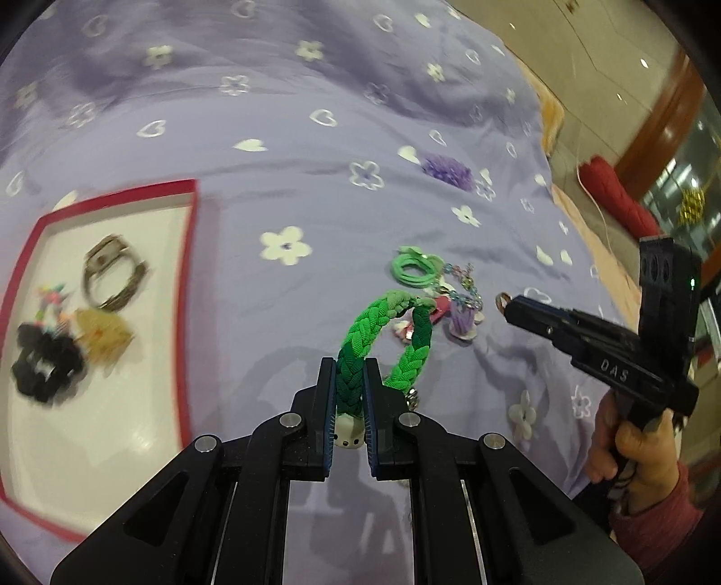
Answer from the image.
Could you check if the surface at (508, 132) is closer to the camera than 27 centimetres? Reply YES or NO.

NO.

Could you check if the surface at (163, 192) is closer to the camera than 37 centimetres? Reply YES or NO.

YES.

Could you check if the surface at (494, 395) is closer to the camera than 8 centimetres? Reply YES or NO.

NO.

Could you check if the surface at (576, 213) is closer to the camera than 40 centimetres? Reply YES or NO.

NO.

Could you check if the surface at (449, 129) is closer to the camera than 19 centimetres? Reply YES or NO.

NO.

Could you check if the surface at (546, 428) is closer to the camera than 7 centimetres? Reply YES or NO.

NO.

